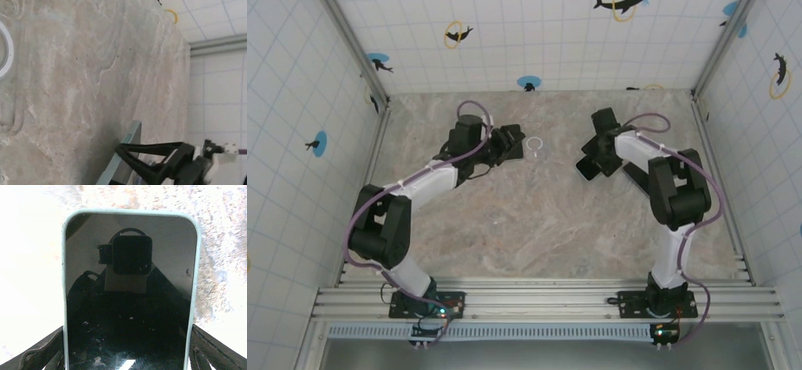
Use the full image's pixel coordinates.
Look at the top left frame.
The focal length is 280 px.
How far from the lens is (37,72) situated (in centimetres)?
28.2

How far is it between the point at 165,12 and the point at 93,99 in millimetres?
335

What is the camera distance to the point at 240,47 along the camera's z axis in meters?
0.75

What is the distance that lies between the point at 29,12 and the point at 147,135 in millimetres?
297

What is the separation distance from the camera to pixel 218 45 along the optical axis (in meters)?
0.77

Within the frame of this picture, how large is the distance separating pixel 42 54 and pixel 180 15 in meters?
0.47

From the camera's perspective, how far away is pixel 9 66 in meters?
0.25

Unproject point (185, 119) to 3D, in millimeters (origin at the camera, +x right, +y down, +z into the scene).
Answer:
(150, 66, 695)

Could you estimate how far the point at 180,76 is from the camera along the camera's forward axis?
2.233ft

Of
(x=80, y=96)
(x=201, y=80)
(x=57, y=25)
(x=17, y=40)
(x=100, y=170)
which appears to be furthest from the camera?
(x=201, y=80)

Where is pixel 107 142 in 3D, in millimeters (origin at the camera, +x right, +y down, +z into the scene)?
(-22, 68, 384)

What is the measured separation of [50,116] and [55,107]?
1.3 cm

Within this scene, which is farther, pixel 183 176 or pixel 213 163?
pixel 213 163

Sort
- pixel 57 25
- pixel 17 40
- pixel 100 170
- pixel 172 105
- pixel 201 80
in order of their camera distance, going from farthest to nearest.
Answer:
pixel 201 80
pixel 172 105
pixel 100 170
pixel 57 25
pixel 17 40

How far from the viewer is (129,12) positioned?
1.548ft

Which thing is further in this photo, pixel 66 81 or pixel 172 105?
pixel 172 105

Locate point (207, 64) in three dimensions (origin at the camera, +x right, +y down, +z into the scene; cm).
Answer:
(22.9, -7.6, 80.3)

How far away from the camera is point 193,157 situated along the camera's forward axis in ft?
1.05

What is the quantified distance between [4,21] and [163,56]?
15.12 inches

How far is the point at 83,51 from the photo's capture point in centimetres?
35.3

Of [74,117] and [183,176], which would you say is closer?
[183,176]

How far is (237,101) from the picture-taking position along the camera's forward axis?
73.9 cm

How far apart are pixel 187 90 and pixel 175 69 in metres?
0.10
